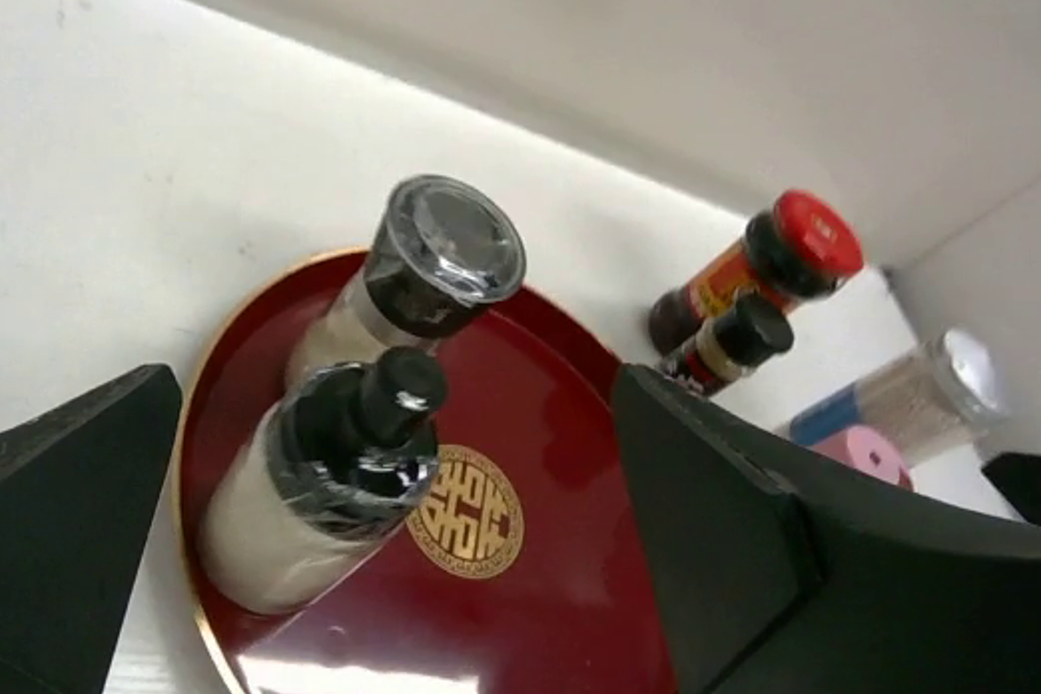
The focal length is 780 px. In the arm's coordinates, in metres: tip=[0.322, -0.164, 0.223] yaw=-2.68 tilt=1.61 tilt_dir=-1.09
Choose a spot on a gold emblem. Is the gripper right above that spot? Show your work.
Gold emblem: at (467, 523)
Going straight down, the gripper lands at: (139, 672)
Offset right in the image ≈ 0.142 m
Offset up in the image ≈ 0.089 m
Image right, in the arm's axes = (cos(yaw), sin(yaw)) = (cos(-2.68), sin(-2.68)) = (-0.895, -0.445)
Image up, in the arm's axes = (-sin(yaw), cos(yaw)) = (0.445, -0.895)
Move = offset right × image right + offset up × image up = 0.142 × (-0.895, -0.445) + 0.089 × (0.445, -0.895) = (-0.087, -0.143) m
New position = tip + move = (0.322, -0.164) + (-0.087, -0.143) = (0.235, -0.307) m
Length of the move = √((-0.087)² + (-0.143)²) = 0.167 m
Lined up (within 0.02 m)? 0.167 ≥ 0.02, so no
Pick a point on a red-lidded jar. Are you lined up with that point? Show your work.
Red-lidded jar: at (796, 254)
Going straight down, the gripper lands at: (139, 672)
Offset right in the image ≈ 0.303 m
Offset up in the image ≈ 0.243 m
Image right, in the arm's axes = (cos(yaw), sin(yaw)) = (cos(-2.68), sin(-2.68)) = (-0.895, -0.445)
Image up, in the arm's axes = (-sin(yaw), cos(yaw)) = (0.445, -0.895)
Move = offset right × image right + offset up × image up = 0.303 × (-0.895, -0.445) + 0.243 × (0.445, -0.895) = (-0.163, -0.352) m
New position = tip + move = (0.322, -0.164) + (-0.163, -0.352) = (0.159, -0.516) m
Length of the move = √((-0.163)² + (-0.352)²) = 0.388 m
Lined up (within 0.02 m)? 0.388 ≥ 0.02, so no
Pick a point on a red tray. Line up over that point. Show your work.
Red tray: at (495, 639)
Going straight down, the gripper lands at: (139, 672)
Offset right in the image ≈ 0.155 m
Offset up in the image ≈ 0.035 m
Image right, in the arm's axes = (cos(yaw), sin(yaw)) = (cos(-2.68), sin(-2.68)) = (-0.895, -0.445)
Image up, in the arm's axes = (-sin(yaw), cos(yaw)) = (0.445, -0.895)
Move = offset right × image right + offset up × image up = 0.155 × (-0.895, -0.445) + 0.035 × (0.445, -0.895) = (-0.123, -0.100) m
New position = tip + move = (0.322, -0.164) + (-0.123, -0.100) = (0.199, -0.264) m
Length of the move = √((-0.123)² + (-0.100)²) = 0.159 m
Lined up before moving (within 0.02 m)? 0.159 ≥ 0.02, so no
